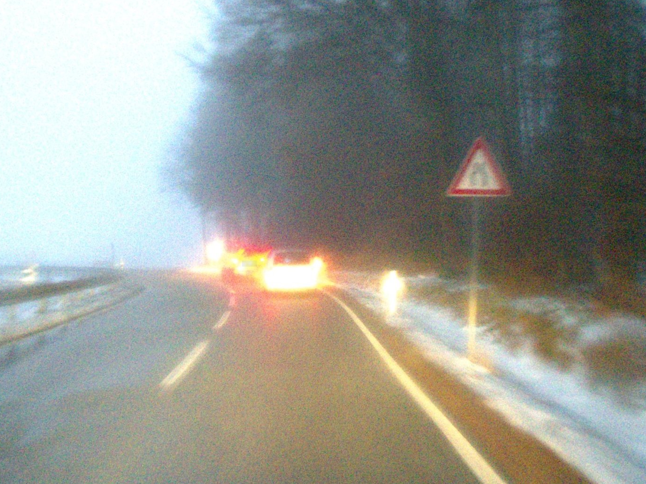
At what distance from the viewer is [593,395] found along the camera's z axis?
31.2 feet

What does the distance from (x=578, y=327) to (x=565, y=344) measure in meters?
0.87

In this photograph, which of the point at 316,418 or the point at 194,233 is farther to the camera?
the point at 194,233

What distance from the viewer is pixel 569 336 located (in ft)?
42.0

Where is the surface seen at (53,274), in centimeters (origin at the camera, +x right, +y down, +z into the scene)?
(-567, 66, 1577)

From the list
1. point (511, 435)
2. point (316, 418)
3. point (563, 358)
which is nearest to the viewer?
point (511, 435)

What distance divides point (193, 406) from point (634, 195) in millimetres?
10797

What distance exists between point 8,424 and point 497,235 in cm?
1698

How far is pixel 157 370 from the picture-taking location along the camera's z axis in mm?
9474

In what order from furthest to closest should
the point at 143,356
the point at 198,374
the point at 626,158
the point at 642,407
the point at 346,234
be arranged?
the point at 346,234
the point at 626,158
the point at 143,356
the point at 198,374
the point at 642,407

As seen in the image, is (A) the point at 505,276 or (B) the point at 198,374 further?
(A) the point at 505,276

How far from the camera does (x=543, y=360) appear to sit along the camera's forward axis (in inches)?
481

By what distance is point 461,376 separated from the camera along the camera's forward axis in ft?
28.7

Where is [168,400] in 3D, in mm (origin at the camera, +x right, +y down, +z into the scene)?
(-1555, 1526, 7564)

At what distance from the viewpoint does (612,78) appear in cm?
1608

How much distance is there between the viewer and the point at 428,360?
1017 cm

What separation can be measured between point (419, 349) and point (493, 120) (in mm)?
12508

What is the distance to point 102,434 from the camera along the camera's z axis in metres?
6.28

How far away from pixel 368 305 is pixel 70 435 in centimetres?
1304

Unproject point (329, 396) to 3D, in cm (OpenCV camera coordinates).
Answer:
(7, 152, 785)

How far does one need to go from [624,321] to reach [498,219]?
26.8 ft

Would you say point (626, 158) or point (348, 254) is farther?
point (348, 254)

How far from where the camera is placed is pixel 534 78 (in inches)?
635
